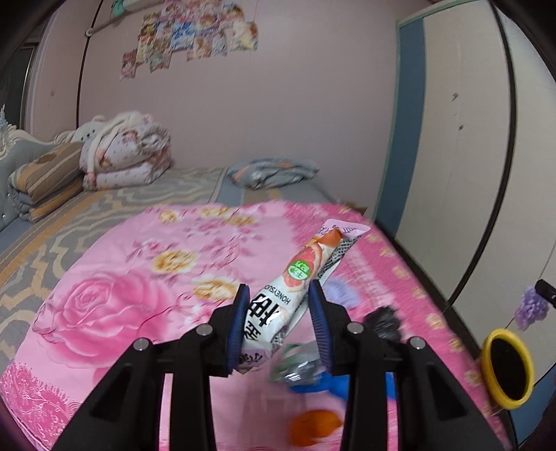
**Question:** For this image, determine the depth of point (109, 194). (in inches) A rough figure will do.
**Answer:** About 40 in

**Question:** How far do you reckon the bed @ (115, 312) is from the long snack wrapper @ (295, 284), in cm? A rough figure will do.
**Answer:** About 36 cm

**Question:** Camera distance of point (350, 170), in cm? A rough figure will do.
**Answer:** About 164 cm

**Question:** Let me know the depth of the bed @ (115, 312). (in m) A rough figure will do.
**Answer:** About 0.28 m

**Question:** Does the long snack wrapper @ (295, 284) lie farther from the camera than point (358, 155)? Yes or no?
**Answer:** No

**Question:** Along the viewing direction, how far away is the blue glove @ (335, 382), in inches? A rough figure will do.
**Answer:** About 9 in

